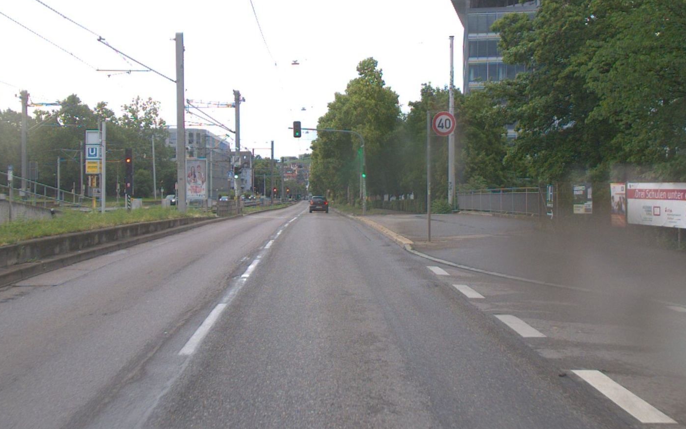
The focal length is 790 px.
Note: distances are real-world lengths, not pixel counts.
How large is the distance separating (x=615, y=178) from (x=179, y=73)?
17.7 metres

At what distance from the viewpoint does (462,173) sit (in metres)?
53.5

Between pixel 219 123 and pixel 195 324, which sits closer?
pixel 195 324

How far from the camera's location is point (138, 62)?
106 ft

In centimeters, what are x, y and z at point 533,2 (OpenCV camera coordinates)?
(671, -711, 2783)

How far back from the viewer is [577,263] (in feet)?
51.8

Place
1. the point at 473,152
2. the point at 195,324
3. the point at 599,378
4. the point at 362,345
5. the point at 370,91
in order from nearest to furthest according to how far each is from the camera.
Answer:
the point at 599,378, the point at 362,345, the point at 195,324, the point at 473,152, the point at 370,91

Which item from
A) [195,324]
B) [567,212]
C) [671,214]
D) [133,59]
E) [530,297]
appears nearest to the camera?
[195,324]

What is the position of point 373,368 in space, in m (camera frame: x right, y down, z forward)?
(0.26, 1.25, 6.84)

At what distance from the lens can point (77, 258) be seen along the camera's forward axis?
586 inches

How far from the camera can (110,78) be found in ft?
105

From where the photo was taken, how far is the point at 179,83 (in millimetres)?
32304

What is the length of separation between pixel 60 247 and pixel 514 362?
10346 mm

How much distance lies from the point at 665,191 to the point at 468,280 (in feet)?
27.3

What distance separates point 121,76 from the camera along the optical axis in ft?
106

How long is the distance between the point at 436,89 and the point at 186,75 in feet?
102

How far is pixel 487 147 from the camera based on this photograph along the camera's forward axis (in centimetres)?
5526

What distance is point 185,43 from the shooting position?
3265cm

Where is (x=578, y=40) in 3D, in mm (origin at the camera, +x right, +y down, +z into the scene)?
(7407, -5200, 24870)

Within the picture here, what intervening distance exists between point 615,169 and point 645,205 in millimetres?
3775

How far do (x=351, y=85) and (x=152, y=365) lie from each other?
67.2 metres

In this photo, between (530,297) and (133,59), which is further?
(133,59)

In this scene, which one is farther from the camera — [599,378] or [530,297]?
[530,297]
